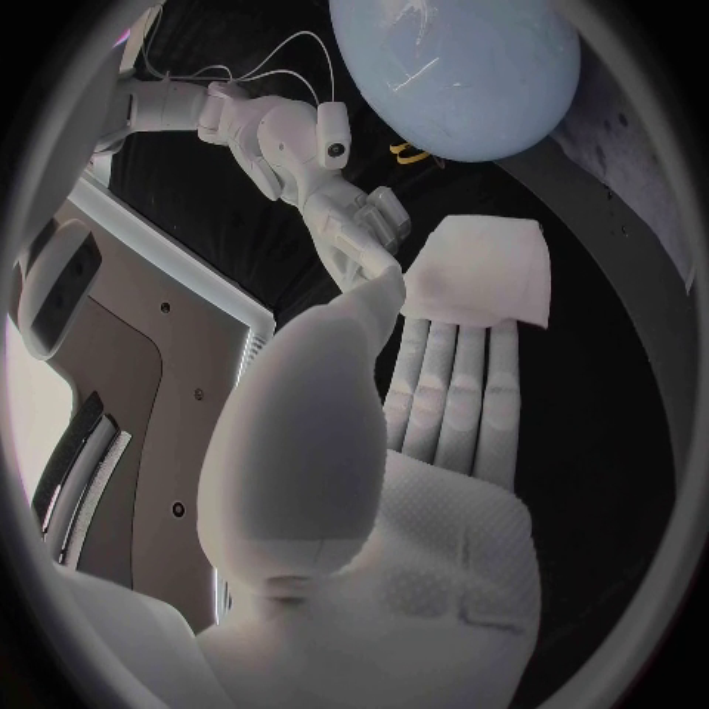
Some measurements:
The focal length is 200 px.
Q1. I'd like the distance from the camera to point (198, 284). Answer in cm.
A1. I'd say 114.4 centimeters.

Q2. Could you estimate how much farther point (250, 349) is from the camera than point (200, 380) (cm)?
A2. My estimate is 32.5 centimeters.

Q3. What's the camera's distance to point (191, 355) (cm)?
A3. The camera is 107.9 centimeters from point (191, 355).

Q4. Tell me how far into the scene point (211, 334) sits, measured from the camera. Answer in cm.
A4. That's 121.8 centimeters.

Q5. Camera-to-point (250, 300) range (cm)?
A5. Its depth is about 146.3 centimeters.

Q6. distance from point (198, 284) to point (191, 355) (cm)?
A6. Roughly 41.4 centimeters in a straight line.

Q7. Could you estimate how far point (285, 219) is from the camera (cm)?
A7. About 104.3 centimeters.

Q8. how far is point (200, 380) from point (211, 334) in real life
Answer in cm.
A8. Roughly 28.2 centimeters.

